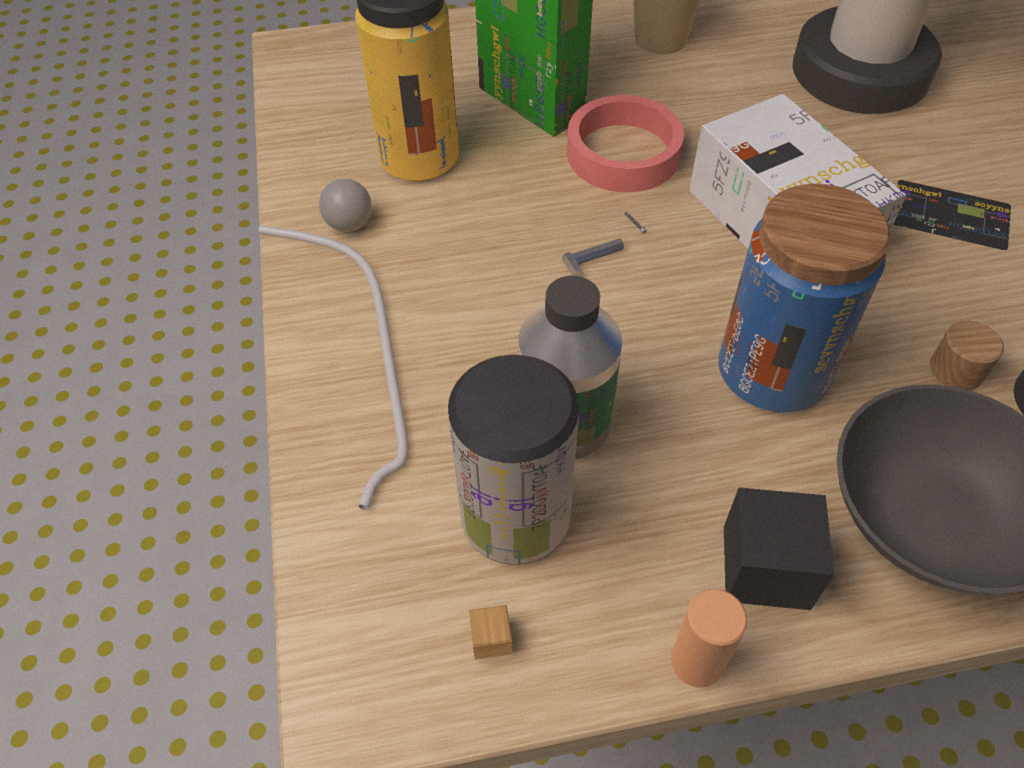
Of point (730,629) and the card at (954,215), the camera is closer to point (730,629).
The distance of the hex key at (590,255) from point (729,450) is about 18.5 cm.
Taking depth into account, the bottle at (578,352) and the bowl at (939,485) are 24.5 cm apart.
